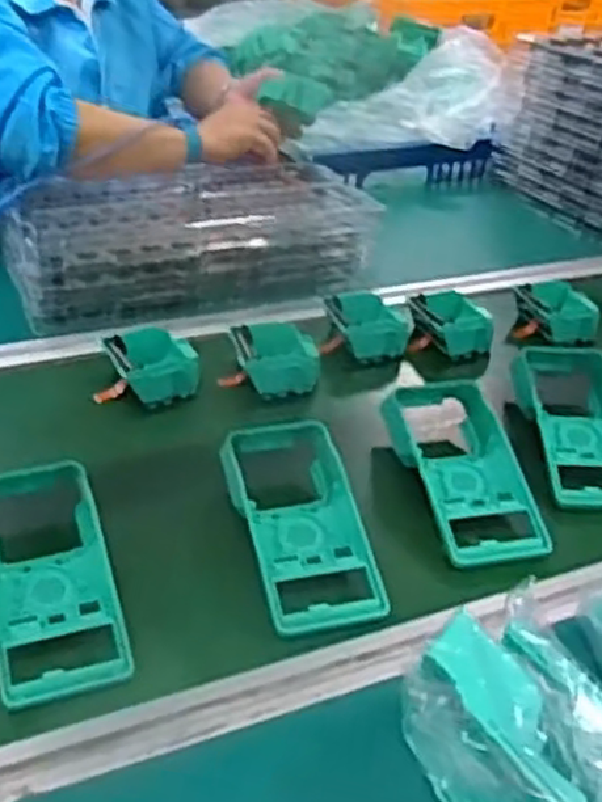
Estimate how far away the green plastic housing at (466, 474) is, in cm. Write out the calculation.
Endpoints: (421, 384), (510, 562)
Real size ~ 15.7 cm
Apparent size = sqrt((510 - 421)**2 + (562 - 384)**2) = 199 px
Focal length ~ 920 px
Distance = focal length * real size / apparent size = 920 * 15.7 / 199 = 72.6 cm
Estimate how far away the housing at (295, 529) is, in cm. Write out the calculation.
Endpoints: (265, 425), (334, 629)
Real size ~ 15.6 cm
Apparent size = sqrt((334 - 265)**2 + (629 - 425)**2) = 215 px
Distance = focal length * real size / apparent size = 920 * 15.6 / 215 = 66.8 cm
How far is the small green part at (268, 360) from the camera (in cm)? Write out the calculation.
Endpoints: (236, 359), (320, 359)
Real size ~ 7.8 cm
Apparent size = 320 - 236 = 84 px
Distance = focal length * real size / apparent size = 920 * 7.8 / 84 = 85.4 cm
